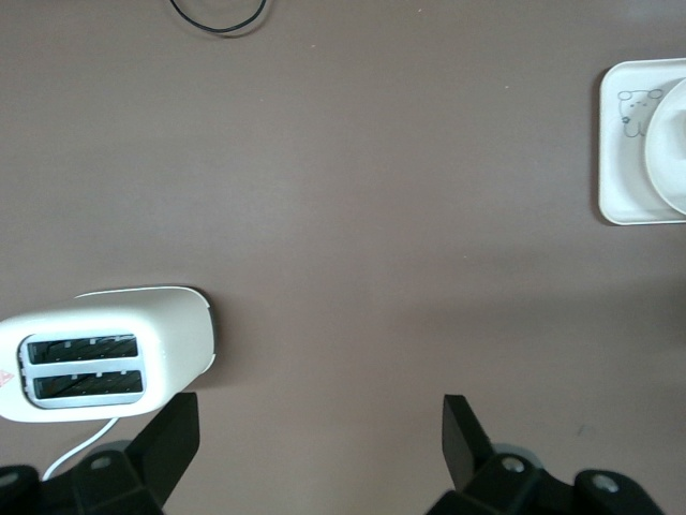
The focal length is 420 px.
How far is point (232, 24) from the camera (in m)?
0.582
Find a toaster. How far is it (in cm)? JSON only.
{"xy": [106, 355], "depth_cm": 50.3}
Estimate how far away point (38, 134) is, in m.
0.603
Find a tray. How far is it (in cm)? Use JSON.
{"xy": [623, 162], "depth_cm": 57.8}
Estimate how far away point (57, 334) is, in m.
0.481
